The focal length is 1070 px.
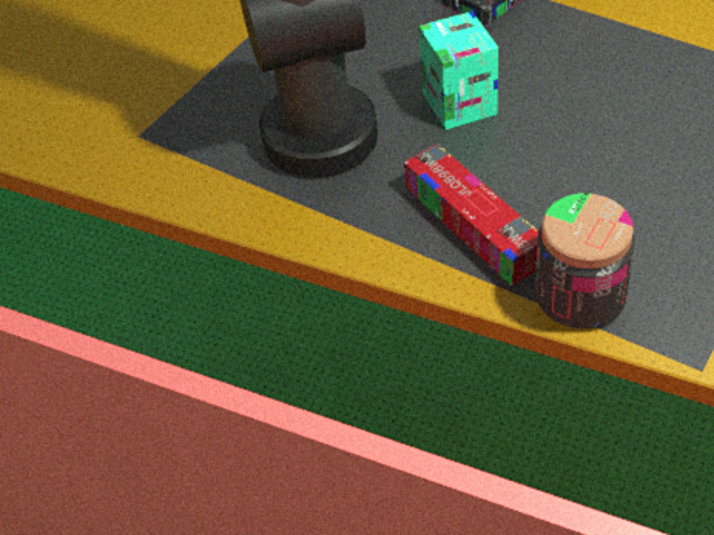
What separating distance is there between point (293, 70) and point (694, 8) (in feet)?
1.756

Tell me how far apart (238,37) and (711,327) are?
66.9cm

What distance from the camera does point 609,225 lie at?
0.919 m

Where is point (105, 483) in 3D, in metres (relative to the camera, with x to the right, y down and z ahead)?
(-0.242, 0.209, 1.072)

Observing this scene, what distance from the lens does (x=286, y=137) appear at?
1.125 metres

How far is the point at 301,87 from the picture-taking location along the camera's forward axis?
3.504 feet

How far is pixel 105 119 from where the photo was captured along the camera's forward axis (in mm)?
1223

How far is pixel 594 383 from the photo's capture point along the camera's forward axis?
1.905 metres

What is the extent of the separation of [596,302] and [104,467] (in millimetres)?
487

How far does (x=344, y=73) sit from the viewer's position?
42.98 inches

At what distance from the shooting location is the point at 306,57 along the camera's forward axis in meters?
1.031

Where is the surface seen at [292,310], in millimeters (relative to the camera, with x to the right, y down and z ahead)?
(-123, 83, 2080)

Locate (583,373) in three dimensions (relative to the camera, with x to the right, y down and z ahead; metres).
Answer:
(0.411, 0.194, 1.920)

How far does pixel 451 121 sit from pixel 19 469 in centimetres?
58.0

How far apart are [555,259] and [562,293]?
3.7 centimetres

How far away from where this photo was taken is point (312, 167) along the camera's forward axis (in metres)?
1.116

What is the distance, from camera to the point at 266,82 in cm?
124.2
